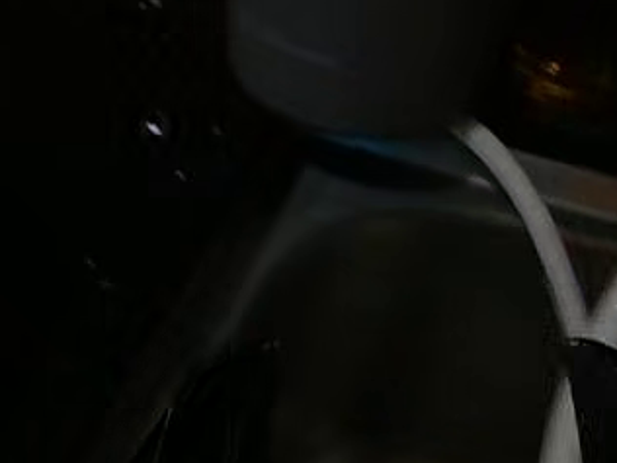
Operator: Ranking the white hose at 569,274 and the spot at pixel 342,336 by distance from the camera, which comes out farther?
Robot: the spot at pixel 342,336
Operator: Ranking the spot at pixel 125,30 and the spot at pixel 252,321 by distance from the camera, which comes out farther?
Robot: the spot at pixel 125,30
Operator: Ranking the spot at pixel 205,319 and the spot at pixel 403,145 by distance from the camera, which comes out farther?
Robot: the spot at pixel 403,145
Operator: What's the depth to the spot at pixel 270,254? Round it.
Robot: 30 centimeters
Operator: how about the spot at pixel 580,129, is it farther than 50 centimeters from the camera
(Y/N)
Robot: N
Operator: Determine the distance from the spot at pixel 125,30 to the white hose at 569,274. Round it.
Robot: 21 centimeters
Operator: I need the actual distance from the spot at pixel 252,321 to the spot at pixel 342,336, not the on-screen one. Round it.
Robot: 6 centimeters
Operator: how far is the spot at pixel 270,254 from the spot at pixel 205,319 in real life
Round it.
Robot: 5 centimeters
